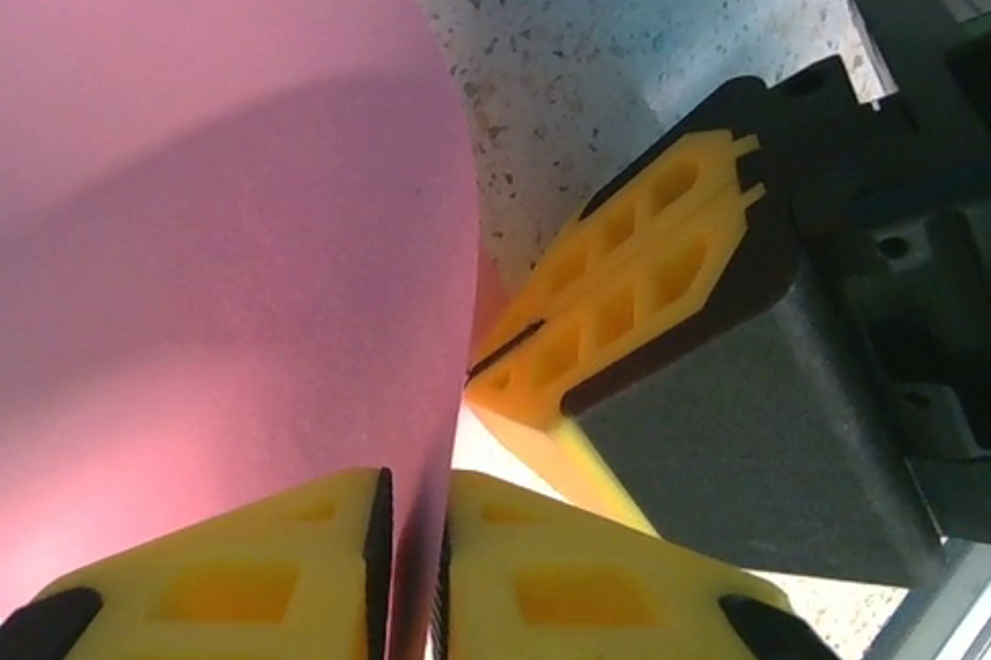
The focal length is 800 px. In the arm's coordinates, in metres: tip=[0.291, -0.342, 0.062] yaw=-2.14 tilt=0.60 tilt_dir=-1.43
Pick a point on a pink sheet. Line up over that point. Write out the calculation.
Pink sheet: at (109, 186)
Going straight down, the gripper lands at: (409, 507)
Offset right in the image ~ -0.026 m
Offset up in the image ~ 0.035 m
Image right, in the arm's axes = (cos(yaw), sin(yaw)) = (cos(-2.14), sin(-2.14)) = (-0.539, -0.842)
Image up, in the arm's axes = (-sin(yaw), cos(yaw)) = (0.842, -0.539)
Move = offset right * image right + offset up * image up = -0.026 * (-0.539, -0.842) + 0.035 * (0.842, -0.539) = (0.043, 0.003) m
Goal = tip + move = (0.291, -0.342) + (0.043, 0.003) = (0.334, -0.339) m
Distance to move = sqrt(0.043**2 + 0.003**2) = 0.043 m
Lined up already (within 0.02 m)? 0.043 >= 0.02, so no
